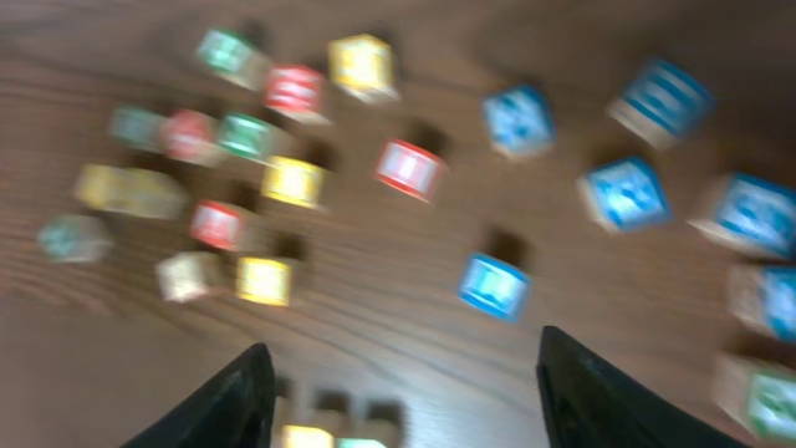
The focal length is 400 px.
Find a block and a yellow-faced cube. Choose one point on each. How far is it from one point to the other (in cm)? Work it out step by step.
Block: at (662, 107), depth ≈ 22.5 cm
Yellow-faced cube: at (294, 176), depth ≈ 28.4 cm
Difference in the image plane ≈ 22.3 cm
Depth difference = 28.4 - 22.5 = 5.9 cm
Distance = sqrt(difference in the image plane^2 + depth difference^2) = sqrt(22.3^2 + 5.9^2) = 23.1 cm
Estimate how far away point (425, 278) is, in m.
0.287
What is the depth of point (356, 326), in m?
0.299
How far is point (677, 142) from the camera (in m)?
0.250
